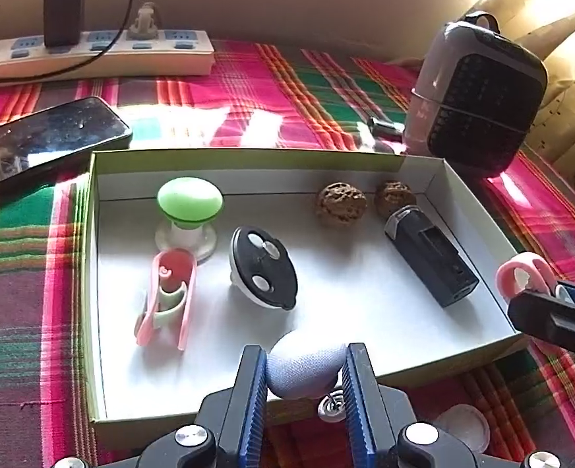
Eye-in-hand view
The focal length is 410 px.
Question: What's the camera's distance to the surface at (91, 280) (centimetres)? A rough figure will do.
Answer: ~17 centimetres.

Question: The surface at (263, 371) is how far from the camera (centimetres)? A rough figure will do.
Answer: ~11 centimetres.

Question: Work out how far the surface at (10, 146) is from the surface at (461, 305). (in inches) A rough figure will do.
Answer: ~12 inches.

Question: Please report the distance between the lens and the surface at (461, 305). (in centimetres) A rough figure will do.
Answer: ~23 centimetres.

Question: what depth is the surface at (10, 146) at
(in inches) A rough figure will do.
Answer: ~9 inches.

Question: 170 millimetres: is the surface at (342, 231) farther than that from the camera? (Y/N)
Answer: Y.

